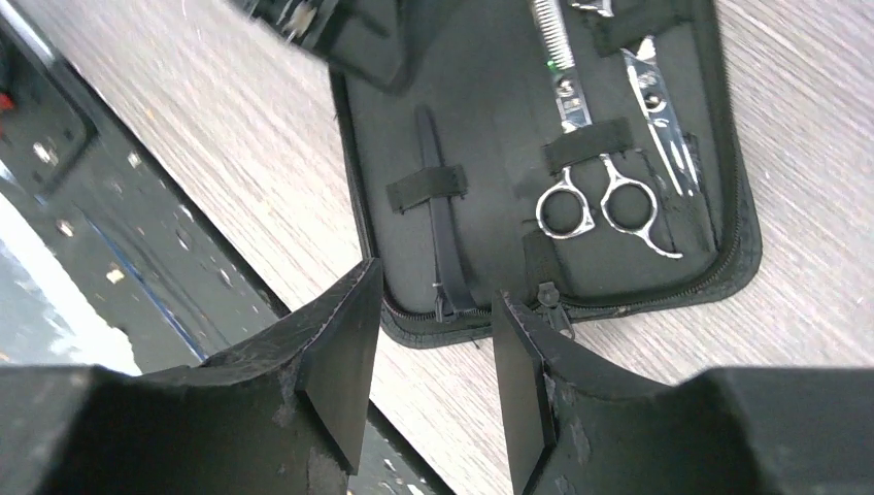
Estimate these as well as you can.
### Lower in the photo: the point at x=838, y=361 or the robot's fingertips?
the point at x=838, y=361

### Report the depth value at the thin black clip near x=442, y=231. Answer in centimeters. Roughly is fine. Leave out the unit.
24

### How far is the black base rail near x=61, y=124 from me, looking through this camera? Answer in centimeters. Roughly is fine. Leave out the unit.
31

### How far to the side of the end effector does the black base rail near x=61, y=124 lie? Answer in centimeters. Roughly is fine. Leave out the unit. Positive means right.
-26

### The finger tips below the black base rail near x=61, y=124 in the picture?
yes

